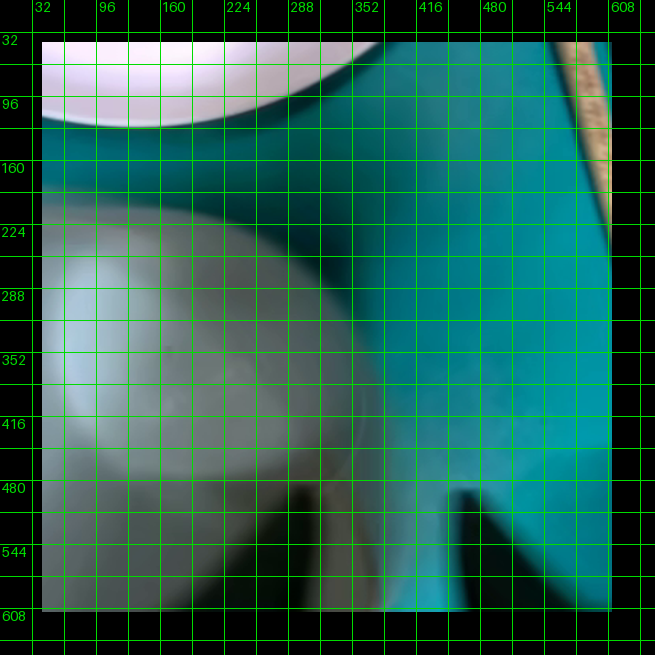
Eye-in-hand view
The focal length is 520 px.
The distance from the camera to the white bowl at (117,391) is 141 millimeters.
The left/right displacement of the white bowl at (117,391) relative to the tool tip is 74 millimeters left.
